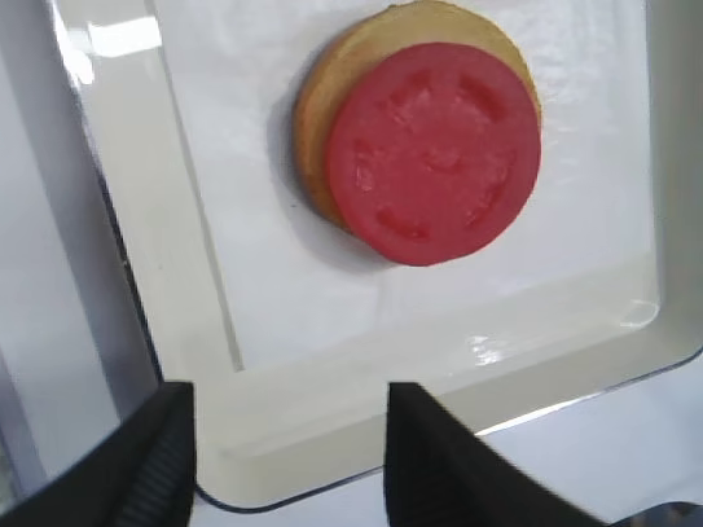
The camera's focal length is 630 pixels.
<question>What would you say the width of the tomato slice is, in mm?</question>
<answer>82 millimetres</answer>
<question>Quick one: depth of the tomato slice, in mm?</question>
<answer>234 millimetres</answer>
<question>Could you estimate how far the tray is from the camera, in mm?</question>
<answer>262 millimetres</answer>
